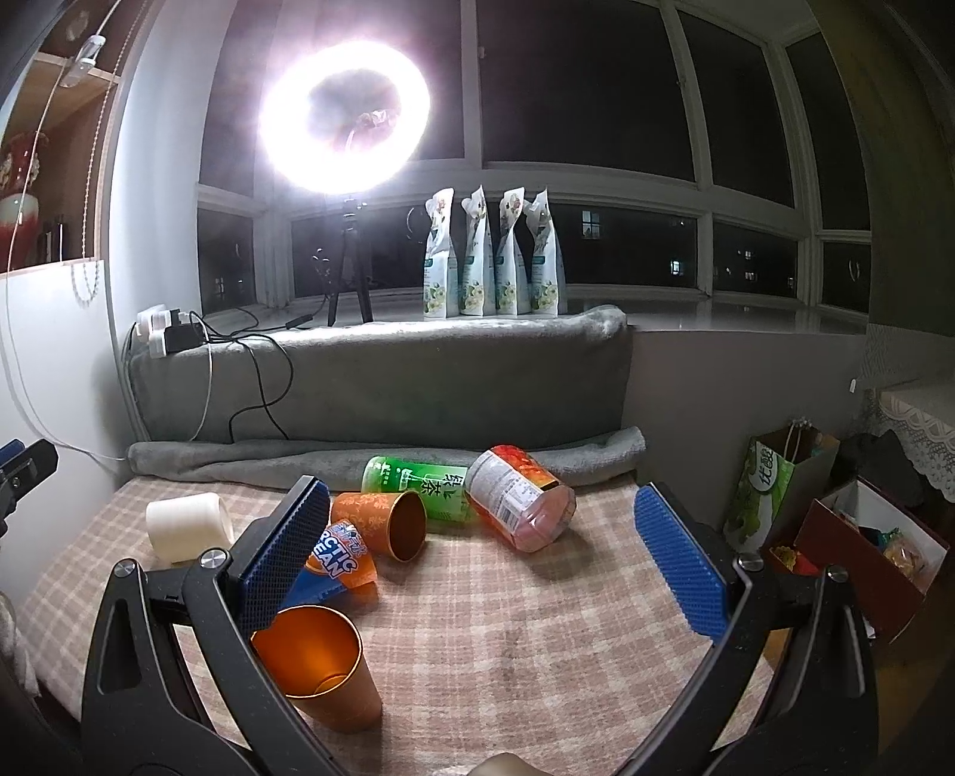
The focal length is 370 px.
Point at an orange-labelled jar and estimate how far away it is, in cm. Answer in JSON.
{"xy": [520, 502], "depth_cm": 31.9}
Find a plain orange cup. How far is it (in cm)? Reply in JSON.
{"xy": [320, 672], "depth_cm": 18.8}
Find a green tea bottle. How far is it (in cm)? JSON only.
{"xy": [418, 484], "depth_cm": 38.2}
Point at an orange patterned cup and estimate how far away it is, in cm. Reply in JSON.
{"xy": [382, 524], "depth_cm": 30.9}
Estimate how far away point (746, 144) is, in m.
1.030
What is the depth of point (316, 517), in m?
0.096
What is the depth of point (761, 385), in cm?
49.7
